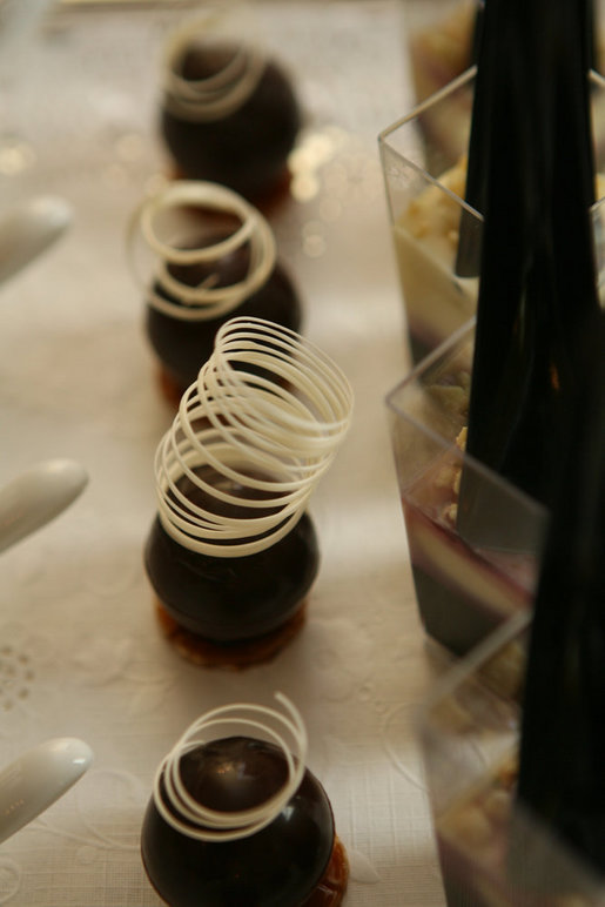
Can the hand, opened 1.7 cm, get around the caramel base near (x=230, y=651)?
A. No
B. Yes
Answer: A. No
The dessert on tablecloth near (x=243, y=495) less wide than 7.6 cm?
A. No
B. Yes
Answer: B. Yes
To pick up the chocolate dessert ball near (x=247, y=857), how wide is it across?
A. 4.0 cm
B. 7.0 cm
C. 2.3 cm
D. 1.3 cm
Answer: A. 4.0 cm
